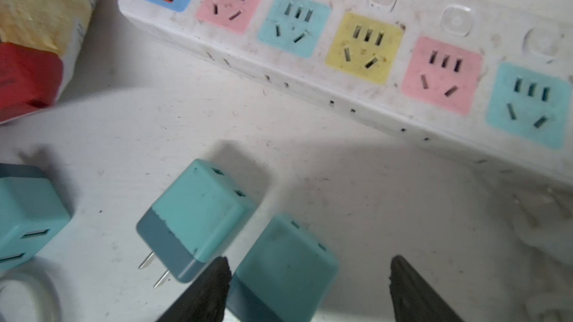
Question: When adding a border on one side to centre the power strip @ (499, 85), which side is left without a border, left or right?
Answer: left

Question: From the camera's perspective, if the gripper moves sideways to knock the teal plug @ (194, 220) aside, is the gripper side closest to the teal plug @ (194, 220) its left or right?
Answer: left

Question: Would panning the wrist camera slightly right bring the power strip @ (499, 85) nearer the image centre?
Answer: yes

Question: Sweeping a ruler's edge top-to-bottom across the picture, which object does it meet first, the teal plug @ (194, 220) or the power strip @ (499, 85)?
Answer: the power strip

